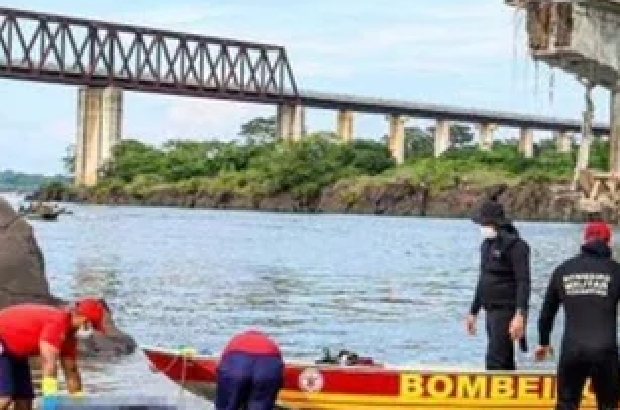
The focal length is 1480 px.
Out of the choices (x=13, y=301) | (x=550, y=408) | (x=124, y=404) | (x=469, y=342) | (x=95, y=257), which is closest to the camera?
(x=124, y=404)

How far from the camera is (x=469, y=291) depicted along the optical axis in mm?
39814

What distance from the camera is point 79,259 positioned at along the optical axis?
48331 mm

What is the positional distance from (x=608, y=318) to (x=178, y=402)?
3784mm

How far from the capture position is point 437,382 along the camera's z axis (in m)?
14.7

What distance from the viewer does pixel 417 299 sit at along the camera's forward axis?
36116mm

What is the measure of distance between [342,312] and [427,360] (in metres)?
9.03

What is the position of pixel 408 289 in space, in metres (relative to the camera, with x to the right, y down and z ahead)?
(2.64, 2.26, 39.78)

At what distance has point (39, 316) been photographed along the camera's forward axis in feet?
42.0

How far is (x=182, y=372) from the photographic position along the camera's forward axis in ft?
47.7

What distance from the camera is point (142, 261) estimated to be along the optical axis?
4882cm

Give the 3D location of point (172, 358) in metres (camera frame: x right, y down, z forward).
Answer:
(-1.36, 1.51, 14.60)

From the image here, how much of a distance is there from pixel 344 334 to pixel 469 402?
1255 cm

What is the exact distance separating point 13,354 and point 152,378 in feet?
19.2

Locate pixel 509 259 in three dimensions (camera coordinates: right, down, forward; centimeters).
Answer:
(200, 54, 1492)

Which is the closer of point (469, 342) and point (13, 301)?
point (13, 301)

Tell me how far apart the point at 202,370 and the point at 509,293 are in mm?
3190

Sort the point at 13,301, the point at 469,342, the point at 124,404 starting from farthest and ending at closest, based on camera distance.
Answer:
the point at 469,342, the point at 13,301, the point at 124,404

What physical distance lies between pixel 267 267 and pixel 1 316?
115ft

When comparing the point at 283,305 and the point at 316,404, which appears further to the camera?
the point at 283,305

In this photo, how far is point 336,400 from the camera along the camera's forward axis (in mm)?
14806

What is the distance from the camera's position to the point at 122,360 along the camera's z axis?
20.9 metres

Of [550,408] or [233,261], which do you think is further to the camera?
[233,261]
